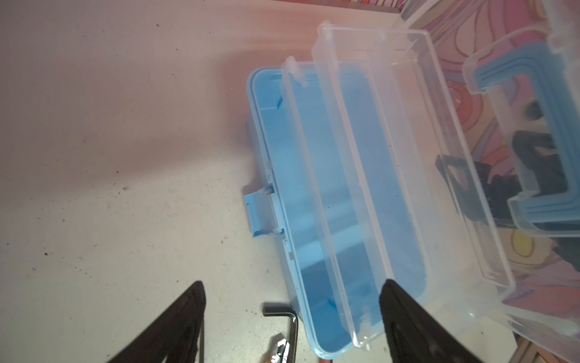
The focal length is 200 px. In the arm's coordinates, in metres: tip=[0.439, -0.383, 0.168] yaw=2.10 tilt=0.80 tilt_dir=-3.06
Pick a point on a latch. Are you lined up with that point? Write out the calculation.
Latch: pixel (259, 214)
Going straight down, the gripper lands at: (234, 257)
Offset right in the image ≈ 0.026 m
Offset up in the image ≈ 0.046 m
Image right, in the arm's axes = (cos(yaw), sin(yaw)) = (cos(2.10), sin(2.10)) = (-0.505, 0.863)
Image up, in the arm's axes = (-sin(yaw), cos(yaw)) = (-0.863, -0.505)
Move = offset right × image right + offset up × image up = 0.026 × (-0.505, 0.863) + 0.046 × (-0.863, -0.505) = (-0.053, -0.001) m
New position = tip + move = (0.439, -0.383) + (-0.053, -0.001) = (0.386, -0.384) m
Length of the move = √((-0.053)² + (-0.001)²) = 0.053 m
Lined up (within 0.02 m)? 0.053 ≥ 0.02, so no
